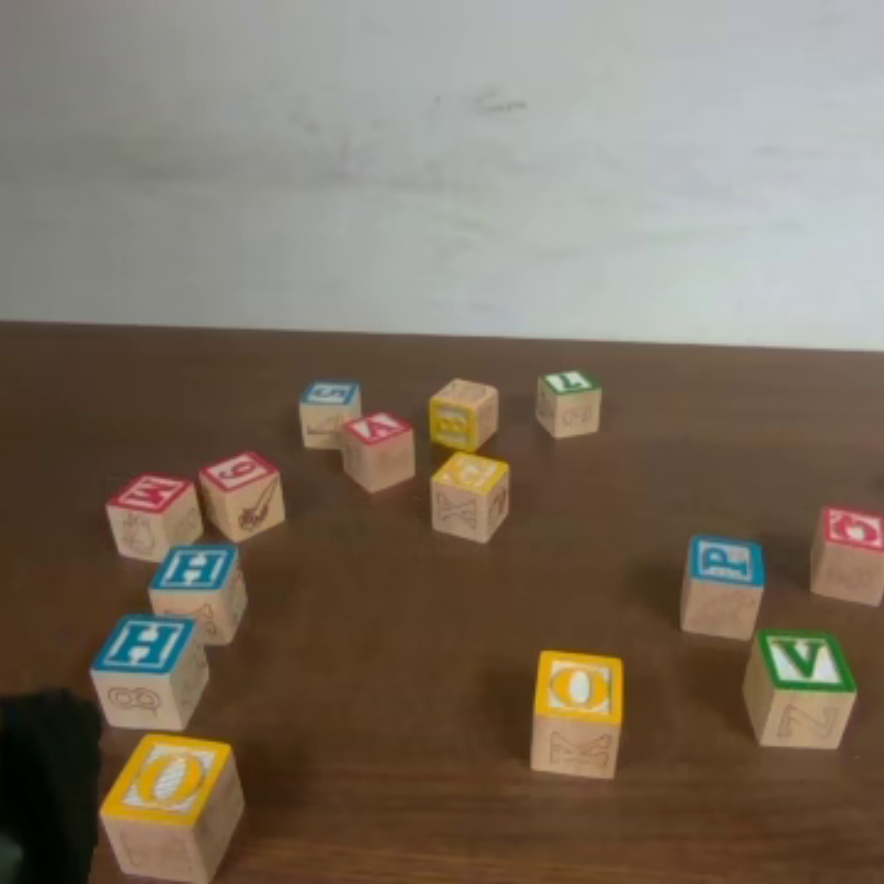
For a straight-on approach to the yellow block near (173, 772), shift the end effector 102 mm left and 134 mm down.
The alignment correction needed for the cube near (575, 740) in the gripper frame is 30 mm right and 145 mm down.
The range from the camera to the yellow block near (173, 772) is 253 mm.
Along the gripper's pointing direction, the cube near (575, 740) lies ahead of the fingertips by 135 mm.
